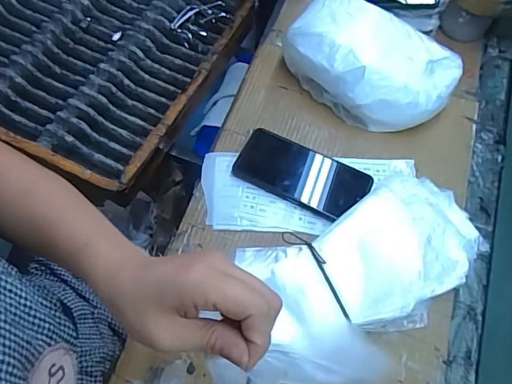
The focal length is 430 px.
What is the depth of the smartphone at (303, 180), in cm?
54.5
